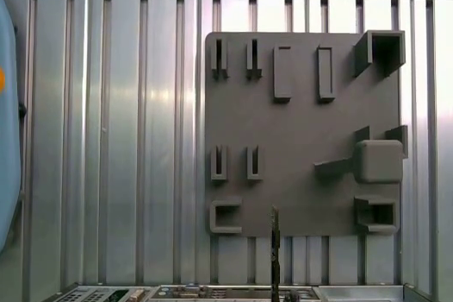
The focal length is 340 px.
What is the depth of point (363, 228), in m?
0.338
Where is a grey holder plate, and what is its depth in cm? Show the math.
Pixel: (296, 102)
Opposite edges: (304, 33), (306, 234)
Span in the image = √((306 − 304)² + (234 − 33)²) = 201 px
Physical span ≈ 21.4 cm
Distance from the camera = focal length × physical span / span in the image = 340 × 21.4 / 201 = 36.2 cm
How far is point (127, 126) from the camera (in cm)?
36.1
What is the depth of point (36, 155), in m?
0.357
